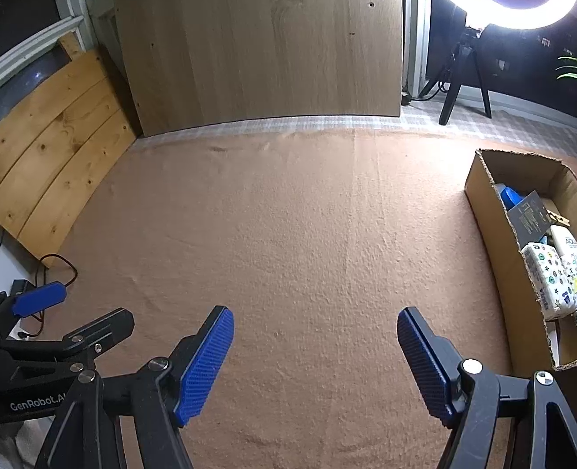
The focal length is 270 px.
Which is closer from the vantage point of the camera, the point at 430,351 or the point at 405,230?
the point at 430,351

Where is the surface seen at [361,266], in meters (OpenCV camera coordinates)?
(0.074, 0.032, 0.268)

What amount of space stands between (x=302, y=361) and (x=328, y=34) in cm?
46.9

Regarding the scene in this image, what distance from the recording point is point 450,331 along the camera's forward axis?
0.678 feet

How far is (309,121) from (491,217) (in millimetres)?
343

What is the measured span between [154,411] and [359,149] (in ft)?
1.301

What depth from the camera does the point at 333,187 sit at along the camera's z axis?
0.342 meters

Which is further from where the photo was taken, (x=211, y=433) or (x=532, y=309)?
(x=211, y=433)

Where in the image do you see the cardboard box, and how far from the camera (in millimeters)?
(495, 242), 223 millimeters

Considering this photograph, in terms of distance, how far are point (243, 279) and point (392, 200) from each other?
198mm

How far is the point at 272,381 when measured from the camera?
214mm

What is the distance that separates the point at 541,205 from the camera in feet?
0.753

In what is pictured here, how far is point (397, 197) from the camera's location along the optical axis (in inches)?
12.39

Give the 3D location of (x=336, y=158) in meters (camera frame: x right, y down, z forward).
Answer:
(0.069, -0.111, 0.378)

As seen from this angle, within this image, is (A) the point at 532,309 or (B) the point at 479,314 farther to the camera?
(B) the point at 479,314

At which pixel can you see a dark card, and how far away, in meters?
(531, 216), 0.225 meters

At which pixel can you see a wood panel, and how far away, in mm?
(259, 33), 377 mm

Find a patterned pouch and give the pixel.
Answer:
[549,281]

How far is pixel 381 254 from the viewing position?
0.271 metres

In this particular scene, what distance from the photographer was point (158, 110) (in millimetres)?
510

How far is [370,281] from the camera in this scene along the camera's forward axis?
0.255 m
